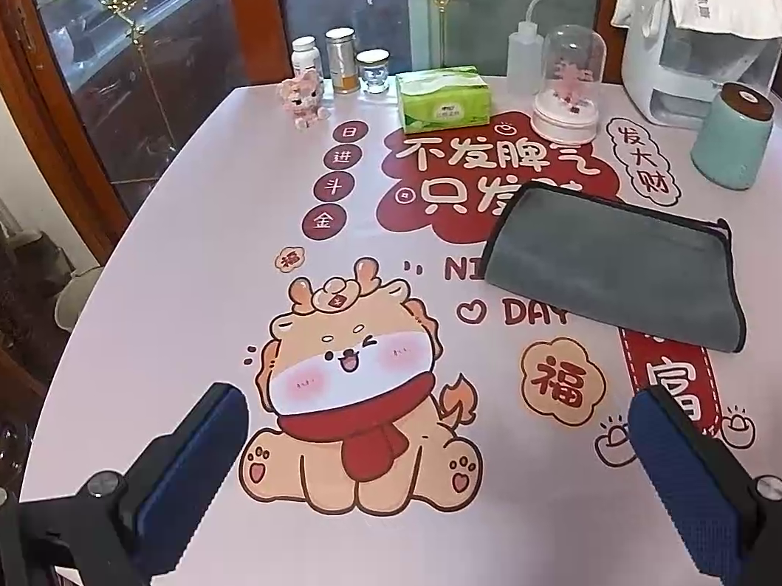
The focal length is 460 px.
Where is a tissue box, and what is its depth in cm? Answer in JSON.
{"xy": [441, 100], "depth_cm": 63.5}
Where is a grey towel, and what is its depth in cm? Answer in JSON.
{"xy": [612, 265], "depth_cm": 47.4}
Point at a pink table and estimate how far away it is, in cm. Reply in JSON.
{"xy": [178, 290], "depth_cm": 48.1}
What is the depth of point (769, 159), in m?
0.633
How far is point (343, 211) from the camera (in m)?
0.559
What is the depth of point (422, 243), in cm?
51.8
